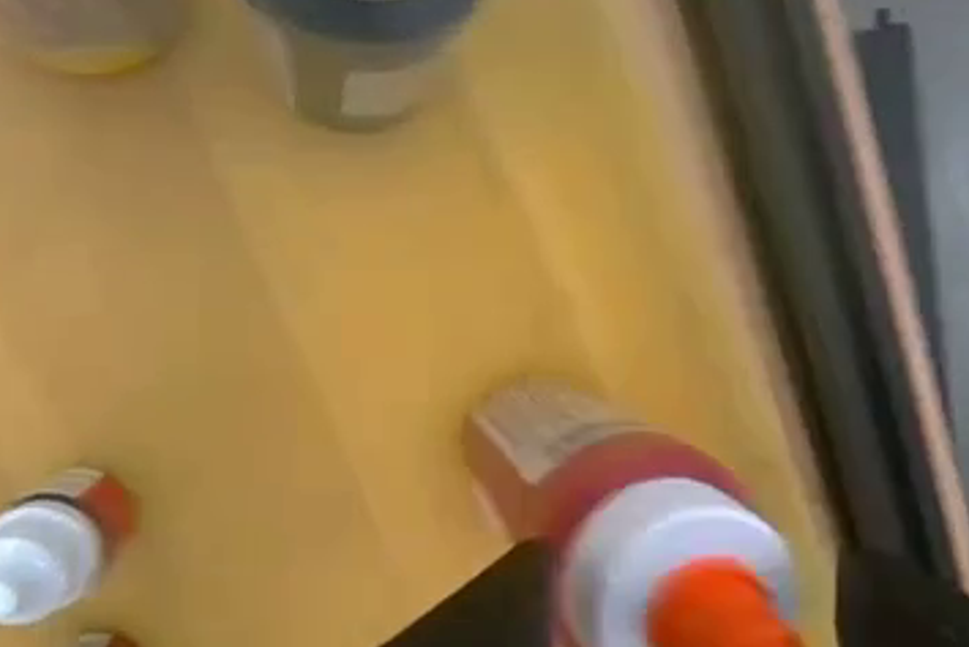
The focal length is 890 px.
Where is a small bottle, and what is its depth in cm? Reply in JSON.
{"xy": [47, 541], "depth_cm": 14.0}
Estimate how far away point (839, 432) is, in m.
0.22
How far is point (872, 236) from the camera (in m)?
0.21
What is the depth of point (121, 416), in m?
0.17
